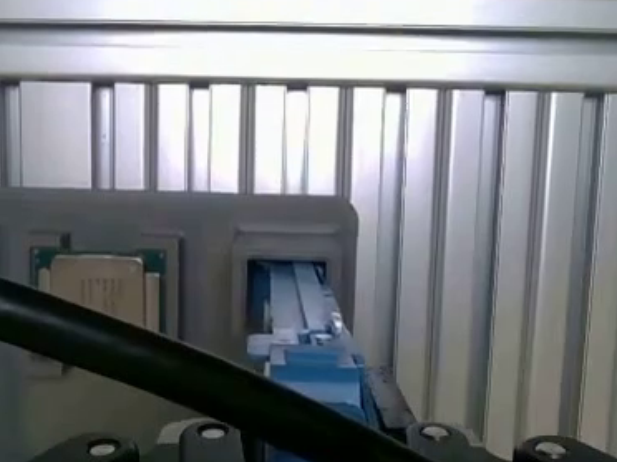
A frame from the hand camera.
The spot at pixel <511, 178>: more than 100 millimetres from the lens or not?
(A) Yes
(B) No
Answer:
(A) Yes
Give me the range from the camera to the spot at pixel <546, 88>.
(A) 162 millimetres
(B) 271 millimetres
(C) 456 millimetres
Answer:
(B) 271 millimetres
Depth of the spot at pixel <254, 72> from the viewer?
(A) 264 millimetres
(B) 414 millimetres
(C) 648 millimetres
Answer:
(A) 264 millimetres
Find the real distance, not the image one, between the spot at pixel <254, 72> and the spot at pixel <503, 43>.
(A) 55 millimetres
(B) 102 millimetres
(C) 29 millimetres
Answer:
(B) 102 millimetres
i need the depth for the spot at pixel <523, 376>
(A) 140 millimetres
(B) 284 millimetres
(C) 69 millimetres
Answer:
(B) 284 millimetres
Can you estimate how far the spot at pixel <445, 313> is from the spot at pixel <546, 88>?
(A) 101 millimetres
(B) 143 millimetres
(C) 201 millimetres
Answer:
(A) 101 millimetres
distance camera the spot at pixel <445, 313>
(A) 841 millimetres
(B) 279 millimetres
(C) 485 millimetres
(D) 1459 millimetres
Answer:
(B) 279 millimetres
